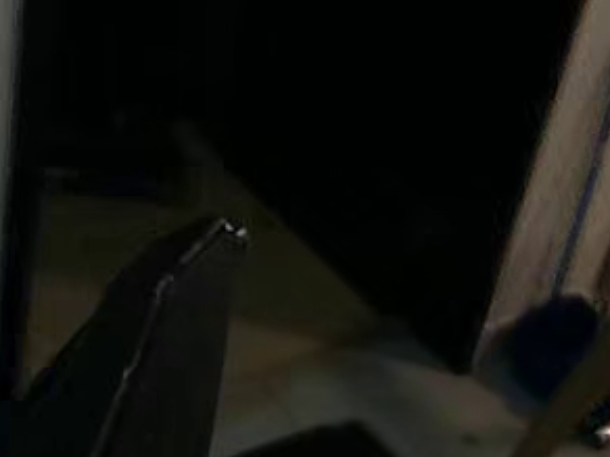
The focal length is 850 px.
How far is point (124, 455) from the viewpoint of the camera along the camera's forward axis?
0.08m

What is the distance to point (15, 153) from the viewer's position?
0.87 meters

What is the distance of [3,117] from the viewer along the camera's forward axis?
0.84 meters

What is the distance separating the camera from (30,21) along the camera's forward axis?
2.647 ft

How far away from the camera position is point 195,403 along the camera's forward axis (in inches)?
3.62

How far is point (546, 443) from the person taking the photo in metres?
0.99

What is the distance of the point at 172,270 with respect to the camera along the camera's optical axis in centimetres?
9.1

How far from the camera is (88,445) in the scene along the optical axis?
73 mm

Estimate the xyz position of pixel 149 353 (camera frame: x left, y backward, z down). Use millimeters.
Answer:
(14, -82, 11)

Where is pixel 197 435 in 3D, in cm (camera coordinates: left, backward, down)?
(1.1, -9.3, 2.1)

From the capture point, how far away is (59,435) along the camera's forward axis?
2.93 inches

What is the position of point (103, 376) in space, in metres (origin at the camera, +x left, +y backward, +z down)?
(0.017, -0.078, 0.012)
